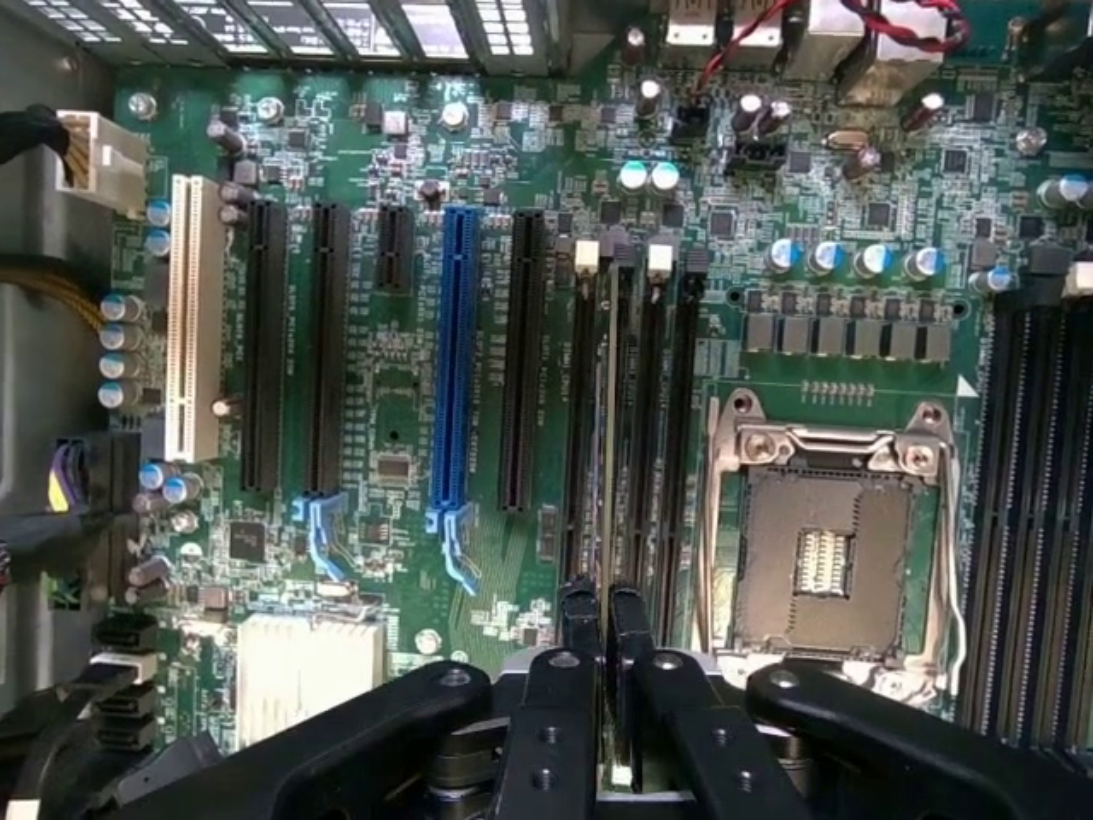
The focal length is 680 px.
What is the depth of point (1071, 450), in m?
0.196
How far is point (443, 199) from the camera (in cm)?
20.8
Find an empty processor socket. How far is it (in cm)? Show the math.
Position in the image: (832, 547)
Opposite edges: (815, 651), (830, 471)
Size in pixels = √((830 − 815)² + (651 − 471)²) = 181 px
True size ≈ 5.6 cm
Distance = focal length × true size / size in pixels = 680 × 5.6 / 181 = 21.0 cm
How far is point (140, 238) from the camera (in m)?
0.214
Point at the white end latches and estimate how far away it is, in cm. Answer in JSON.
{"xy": [658, 257], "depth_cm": 18.6}
